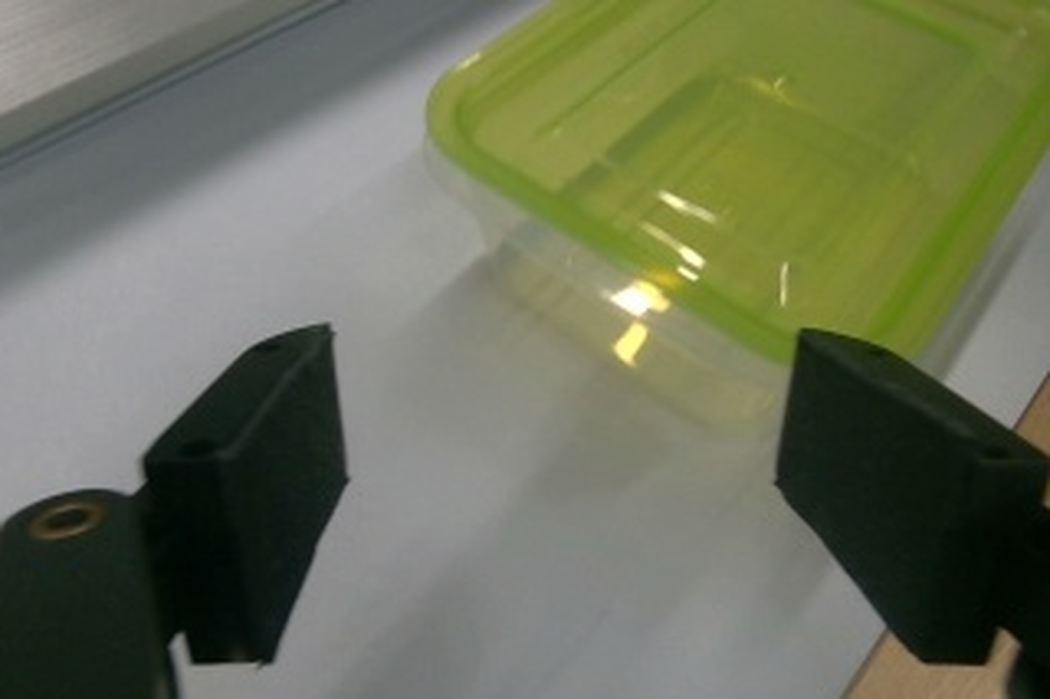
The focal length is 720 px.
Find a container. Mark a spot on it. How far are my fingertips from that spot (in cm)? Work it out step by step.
Where the fingertips would meet: pixel (579, 406), depth ≈ 11.2 cm
Container: pixel (769, 155), depth ≈ 22.1 cm
Forward = object depth − fingertip depth = 22.1 − 11.2 = 10.9 cm
Right of the fingertips ≈ 6.9 cm
Down from the fingertips ≈ -7.6 cm
Straight-line distance = √(forward² + right² + down²) = √(10.9² + 6.9² + (-7.6)²) = 15.0 cm
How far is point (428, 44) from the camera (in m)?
0.24
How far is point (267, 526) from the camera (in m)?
0.08
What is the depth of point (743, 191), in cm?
21.3
